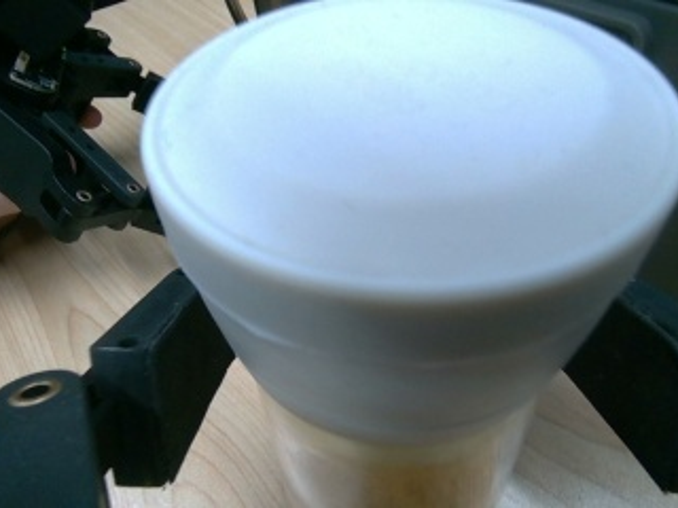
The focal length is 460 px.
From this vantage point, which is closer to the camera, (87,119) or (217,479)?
(217,479)

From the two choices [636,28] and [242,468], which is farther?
[242,468]

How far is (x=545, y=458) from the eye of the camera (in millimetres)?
116

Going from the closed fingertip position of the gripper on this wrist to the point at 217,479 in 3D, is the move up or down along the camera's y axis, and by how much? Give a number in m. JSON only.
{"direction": "down", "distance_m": 0.053}

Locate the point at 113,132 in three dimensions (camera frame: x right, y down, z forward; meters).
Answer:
(-0.129, -0.070, 0.267)

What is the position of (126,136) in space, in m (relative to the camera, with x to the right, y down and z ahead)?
(-0.120, -0.067, 0.264)

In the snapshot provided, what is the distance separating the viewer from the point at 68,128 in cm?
15.3

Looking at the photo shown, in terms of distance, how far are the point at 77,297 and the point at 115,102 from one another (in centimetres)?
16.7

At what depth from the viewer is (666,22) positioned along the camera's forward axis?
82 mm

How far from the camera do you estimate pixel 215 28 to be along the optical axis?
1.193ft

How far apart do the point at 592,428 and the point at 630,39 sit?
94 millimetres

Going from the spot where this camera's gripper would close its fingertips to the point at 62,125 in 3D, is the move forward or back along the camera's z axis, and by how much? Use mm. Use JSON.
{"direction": "forward", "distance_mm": 39}

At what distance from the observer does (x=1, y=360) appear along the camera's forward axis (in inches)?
6.08

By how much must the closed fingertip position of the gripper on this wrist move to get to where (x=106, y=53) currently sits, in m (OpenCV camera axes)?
(-0.115, -0.095, 0.093)

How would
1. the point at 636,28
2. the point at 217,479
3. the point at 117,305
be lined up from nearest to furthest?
the point at 636,28 < the point at 217,479 < the point at 117,305

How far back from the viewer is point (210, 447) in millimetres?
127

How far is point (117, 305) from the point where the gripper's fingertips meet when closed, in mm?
106

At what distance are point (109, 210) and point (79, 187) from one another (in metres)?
0.010

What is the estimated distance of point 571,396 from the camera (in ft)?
0.410

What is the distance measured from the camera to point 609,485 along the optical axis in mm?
110

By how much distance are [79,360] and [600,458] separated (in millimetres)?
156

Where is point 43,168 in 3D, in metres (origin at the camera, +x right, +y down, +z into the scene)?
(-0.086, -0.025, 0.136)

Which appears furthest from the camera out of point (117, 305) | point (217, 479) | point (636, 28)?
point (117, 305)

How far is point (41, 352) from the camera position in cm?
15.5

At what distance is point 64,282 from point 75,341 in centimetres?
3.0

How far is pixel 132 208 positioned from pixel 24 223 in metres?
0.084
